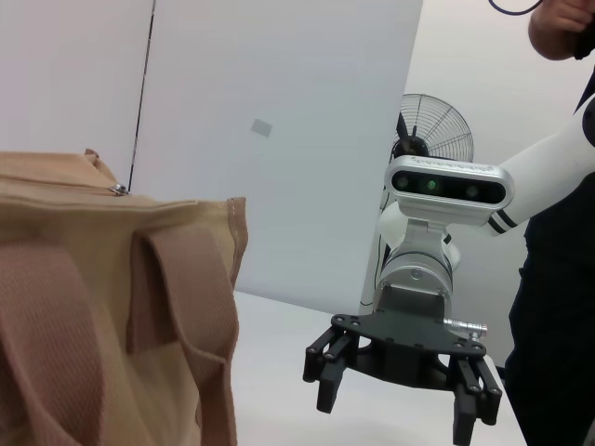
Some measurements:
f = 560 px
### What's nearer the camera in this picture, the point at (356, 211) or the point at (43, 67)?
The point at (43, 67)

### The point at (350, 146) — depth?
90.9 centimetres

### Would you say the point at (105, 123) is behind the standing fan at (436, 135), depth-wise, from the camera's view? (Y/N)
N

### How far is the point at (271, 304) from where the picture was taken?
93.9 centimetres

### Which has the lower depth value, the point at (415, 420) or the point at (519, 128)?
The point at (415, 420)

